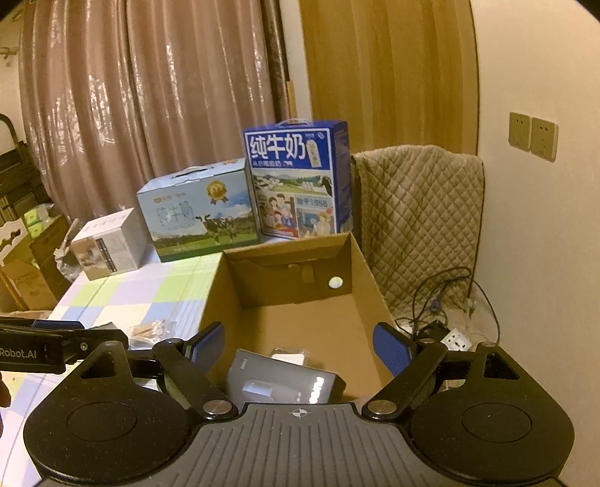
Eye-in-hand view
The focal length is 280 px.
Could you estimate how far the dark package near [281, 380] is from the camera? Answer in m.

0.284 m

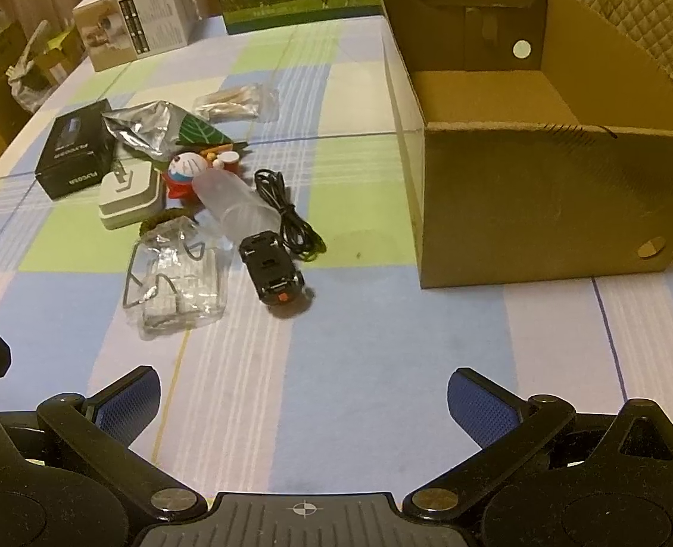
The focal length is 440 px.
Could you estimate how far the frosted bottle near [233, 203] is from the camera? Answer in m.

0.345 m

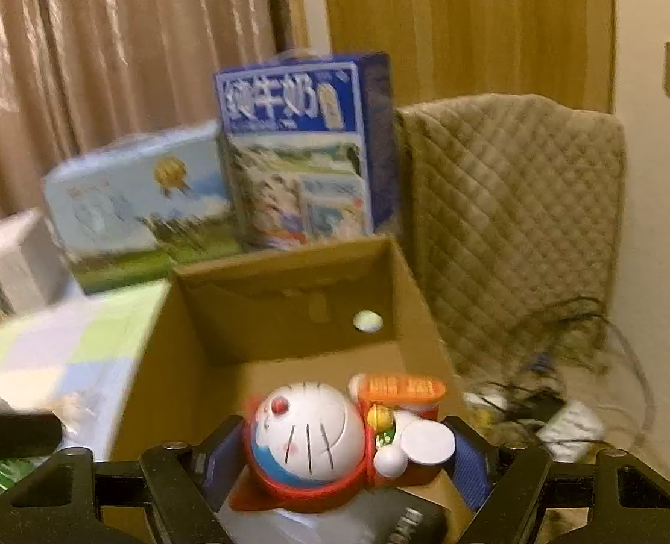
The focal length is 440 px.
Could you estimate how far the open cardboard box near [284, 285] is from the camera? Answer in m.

0.423 m

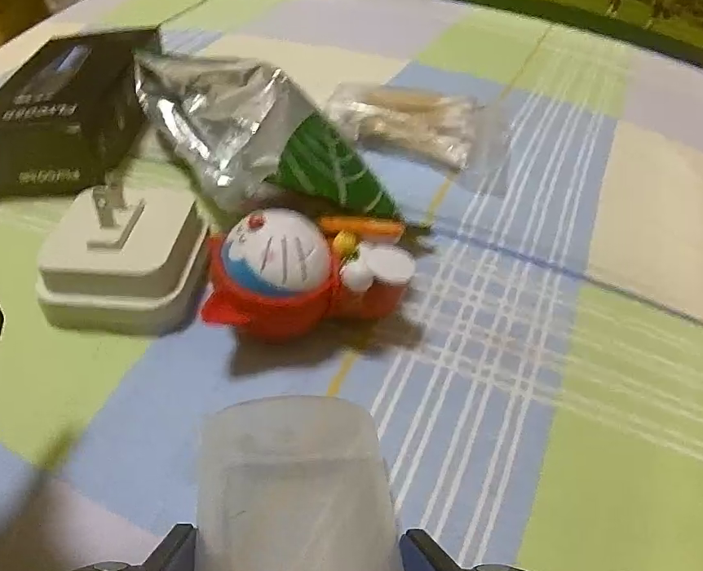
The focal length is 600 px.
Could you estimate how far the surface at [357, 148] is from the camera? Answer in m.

0.312 m

